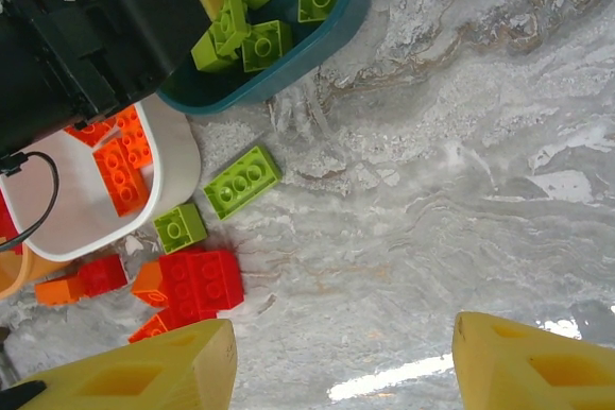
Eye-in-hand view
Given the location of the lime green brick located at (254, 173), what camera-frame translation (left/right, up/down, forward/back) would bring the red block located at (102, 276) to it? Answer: Right: 0.151 meters, up: 0.094 meters and back: 0.054 meters.
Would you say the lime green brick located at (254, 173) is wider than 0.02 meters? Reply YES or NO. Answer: YES.
